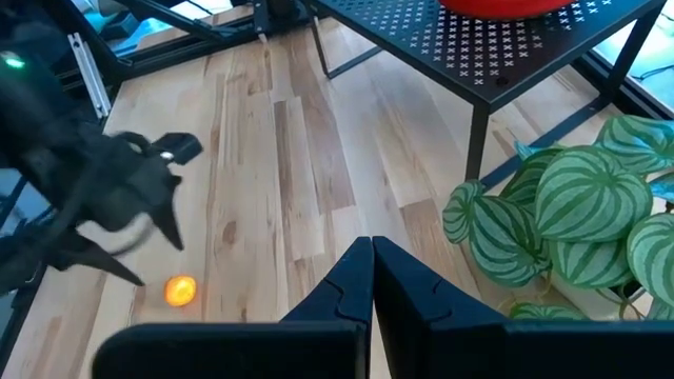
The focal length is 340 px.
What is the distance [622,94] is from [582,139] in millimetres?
72

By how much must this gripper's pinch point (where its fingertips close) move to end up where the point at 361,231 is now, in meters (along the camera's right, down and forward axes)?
(0.008, 0.026, 0.260)

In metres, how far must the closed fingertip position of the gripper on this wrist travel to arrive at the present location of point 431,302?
0.04

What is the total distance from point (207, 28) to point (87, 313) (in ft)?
1.73

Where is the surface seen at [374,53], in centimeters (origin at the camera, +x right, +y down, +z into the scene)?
(4.9, -22.5, 56.4)

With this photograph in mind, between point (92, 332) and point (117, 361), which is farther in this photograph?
point (92, 332)

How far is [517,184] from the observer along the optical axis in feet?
0.86

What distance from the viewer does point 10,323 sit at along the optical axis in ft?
1.28

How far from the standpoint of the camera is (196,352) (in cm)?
3.5

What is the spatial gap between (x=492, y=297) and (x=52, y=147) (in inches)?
14.31

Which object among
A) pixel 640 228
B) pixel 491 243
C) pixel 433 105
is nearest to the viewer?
pixel 640 228

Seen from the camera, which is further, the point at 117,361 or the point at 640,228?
the point at 640,228

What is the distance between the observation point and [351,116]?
19.03 inches

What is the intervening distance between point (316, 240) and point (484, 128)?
0.20 m

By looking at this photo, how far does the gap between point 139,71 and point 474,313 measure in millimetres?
812

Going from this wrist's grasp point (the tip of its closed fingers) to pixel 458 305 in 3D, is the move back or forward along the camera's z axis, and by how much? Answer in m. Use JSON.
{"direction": "back", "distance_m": 0.046}

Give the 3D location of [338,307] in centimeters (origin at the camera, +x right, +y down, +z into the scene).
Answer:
(-0.1, 2.2, 6.2)

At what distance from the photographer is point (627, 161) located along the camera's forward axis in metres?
0.20

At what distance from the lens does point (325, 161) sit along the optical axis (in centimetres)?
44.2

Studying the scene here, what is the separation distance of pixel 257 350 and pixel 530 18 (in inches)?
14.19

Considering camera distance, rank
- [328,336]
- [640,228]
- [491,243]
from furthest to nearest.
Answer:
1. [491,243]
2. [640,228]
3. [328,336]

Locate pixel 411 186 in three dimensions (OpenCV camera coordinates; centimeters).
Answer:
(7.6, -0.3, 38.9)

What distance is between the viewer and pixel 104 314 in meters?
0.37

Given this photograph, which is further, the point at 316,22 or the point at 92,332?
the point at 316,22

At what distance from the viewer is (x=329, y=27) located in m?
0.65

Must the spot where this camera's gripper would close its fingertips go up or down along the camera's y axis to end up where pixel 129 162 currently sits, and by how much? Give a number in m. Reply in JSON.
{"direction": "up", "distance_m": 0.039}

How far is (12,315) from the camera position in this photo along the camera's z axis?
15.55 inches
